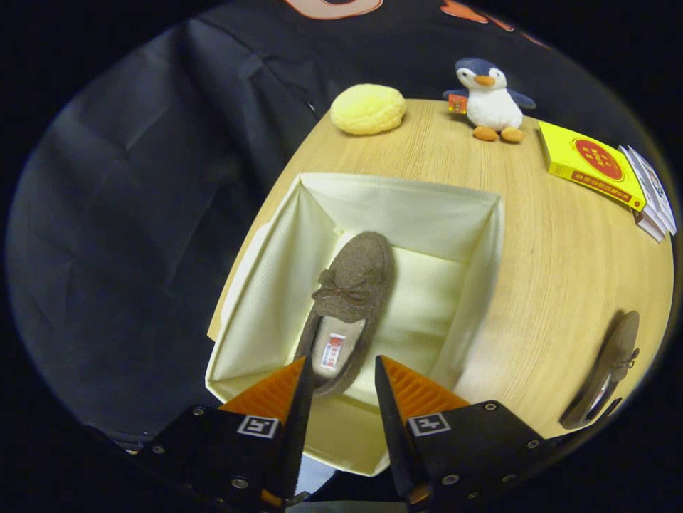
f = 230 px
Q: Say whether the brown fuzzy shoe @ (353, 285) is located less than 20 cm from the camera that shot this.
A: no
Q: Q: distance between point (326, 154) and the yellow bun-shaped plush @ (369, 108)? Reply in plain English.
A: Estimated: 16.5 cm.
Q: How far back from the lens is the yellow bun-shaped plush @ (369, 108)? Reply in plain English.
A: Around 38.4 cm.
Q: If you stretched a string from the cream fabric storage box @ (278, 285) straight to the brown fuzzy shoe @ (353, 285), how long would it be? Reply in plain English.
A: I'd say 8.9 cm.
